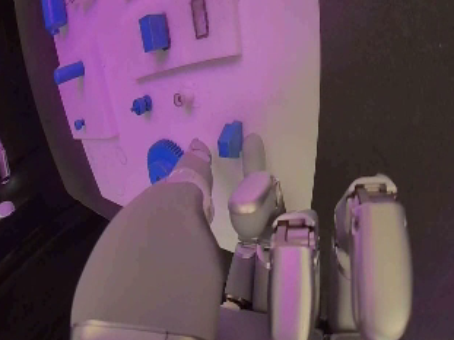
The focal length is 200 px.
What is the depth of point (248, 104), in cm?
13.7
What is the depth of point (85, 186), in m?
0.397
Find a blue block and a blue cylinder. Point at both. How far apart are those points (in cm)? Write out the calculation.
Blue block: pixel (155, 28), depth ≈ 12.2 cm
Blue cylinder: pixel (69, 72), depth ≈ 18.0 cm
Difference across the image ≈ 13.1 cm
Depth difference = 18.0 - 12.2 = 5.8 cm
Straight-line distance = √(difference across the image² + depth difference²) = √(13.1² + 5.8²) = 14.3 cm
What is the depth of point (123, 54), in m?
0.172
